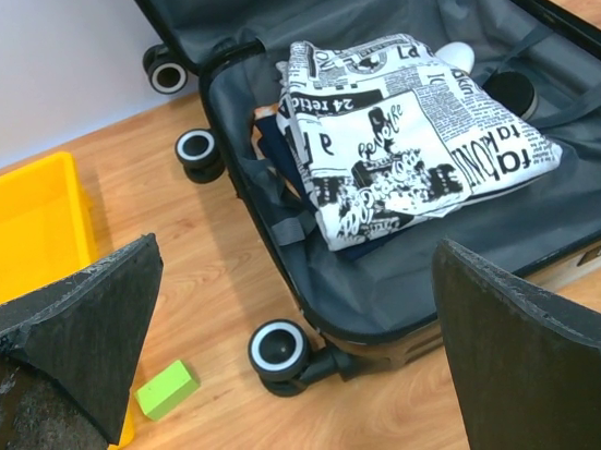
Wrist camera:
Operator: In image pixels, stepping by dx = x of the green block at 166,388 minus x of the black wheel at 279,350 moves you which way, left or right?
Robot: left
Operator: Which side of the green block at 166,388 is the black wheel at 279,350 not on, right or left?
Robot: left
